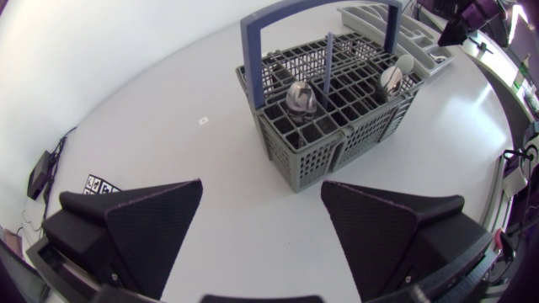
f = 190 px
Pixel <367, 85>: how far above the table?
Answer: It's 116 mm up.
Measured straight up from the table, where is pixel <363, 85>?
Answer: Its height is 113 mm.
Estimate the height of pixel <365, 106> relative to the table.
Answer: It's 115 mm up.
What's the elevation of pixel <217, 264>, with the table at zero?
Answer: Its height is 0 mm.
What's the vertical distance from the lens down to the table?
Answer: It's 257 mm up.
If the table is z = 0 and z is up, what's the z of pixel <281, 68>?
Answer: Its height is 116 mm.
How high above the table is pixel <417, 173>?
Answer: Its height is 0 mm.
